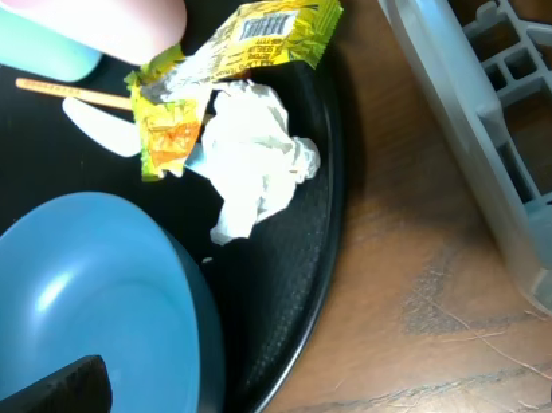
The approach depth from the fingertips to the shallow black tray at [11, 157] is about 24.8 cm.
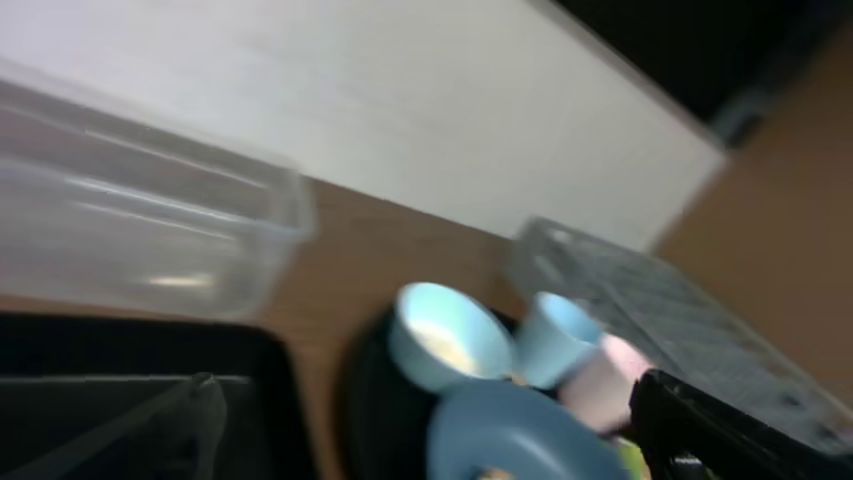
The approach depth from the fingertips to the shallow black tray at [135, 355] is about 12.9 cm.
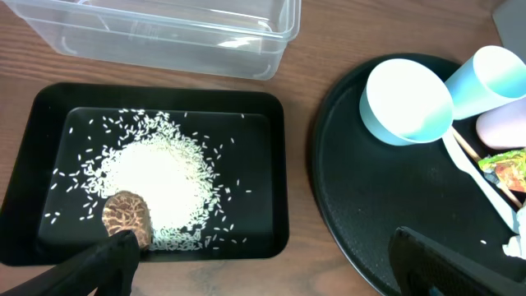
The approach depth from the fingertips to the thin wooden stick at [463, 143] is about 26.9 cm.
